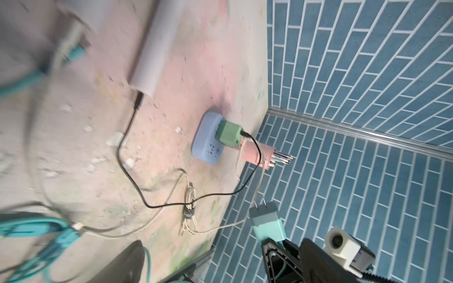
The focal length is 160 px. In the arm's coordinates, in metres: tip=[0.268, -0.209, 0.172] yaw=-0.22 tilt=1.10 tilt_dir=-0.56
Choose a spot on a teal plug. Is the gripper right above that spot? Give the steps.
Teal plug: pixel (265, 217)
Spot straight below the gripper: (74, 151)
Offset right in the image ~ 0.085 m
Offset up in the image ~ -0.110 m
Image right, in the arm's axes = (cos(yaw), sin(yaw)) = (cos(-0.22), sin(-0.22)) = (0.976, -0.218)
Image up, in the arm's axes = (-sin(yaw), cos(yaw)) = (0.218, 0.976)
Move = offset right * image right + offset up * image up = 0.085 * (0.976, -0.218) + (-0.110) * (0.218, 0.976) = (0.059, -0.126) m
New position = tip + move = (0.268, -0.209) + (0.059, -0.126) = (0.327, -0.335) m
Length of the move = sqrt(0.059**2 + (-0.126)**2) = 0.139 m
Lined up (within 0.02 m)? 0.139 >= 0.02, so no
